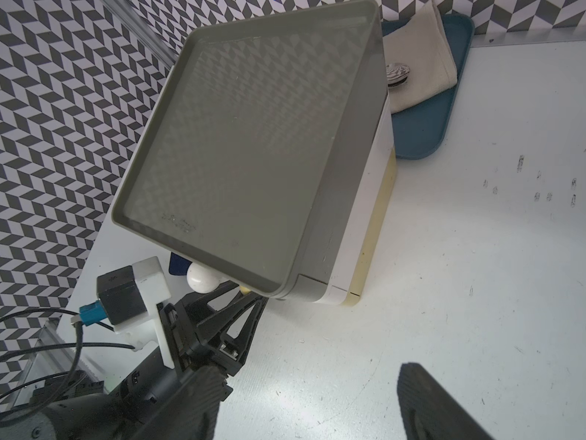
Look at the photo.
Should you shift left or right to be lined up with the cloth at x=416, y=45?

right

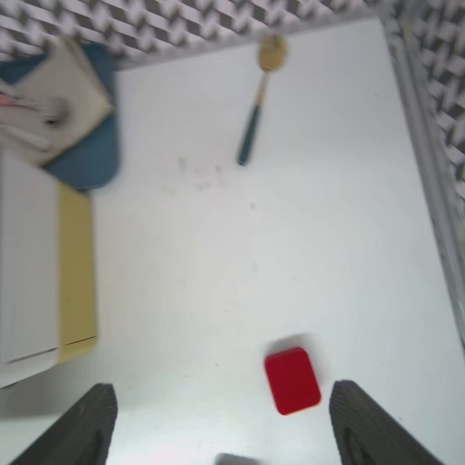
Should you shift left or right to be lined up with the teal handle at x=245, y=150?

right

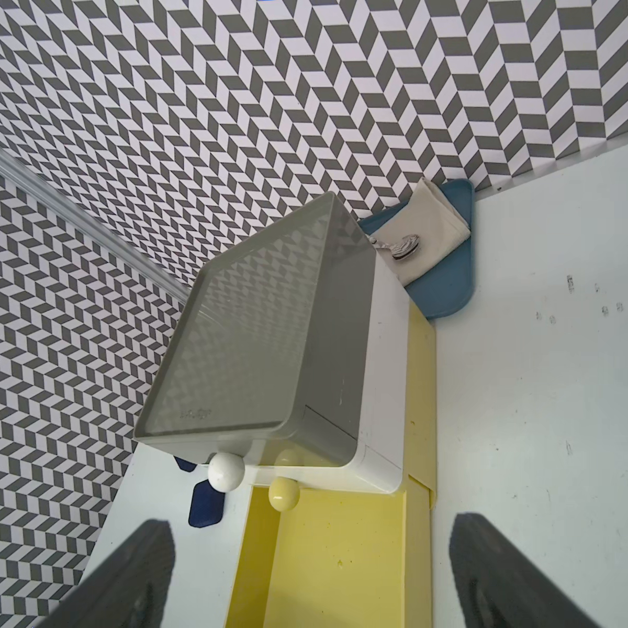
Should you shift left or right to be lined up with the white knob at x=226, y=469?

left

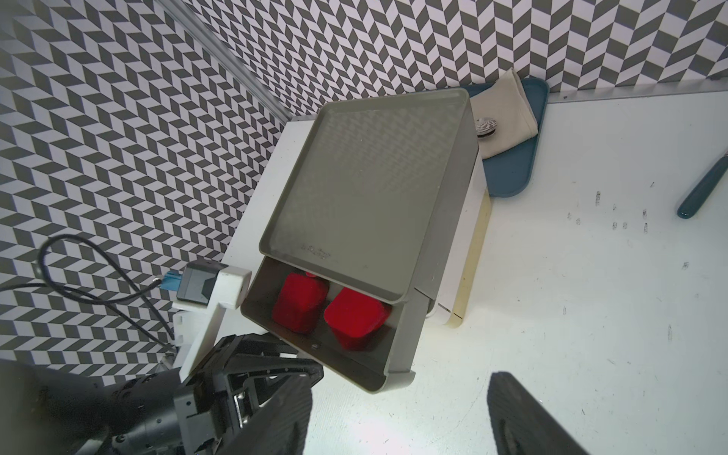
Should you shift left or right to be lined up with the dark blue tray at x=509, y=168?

right

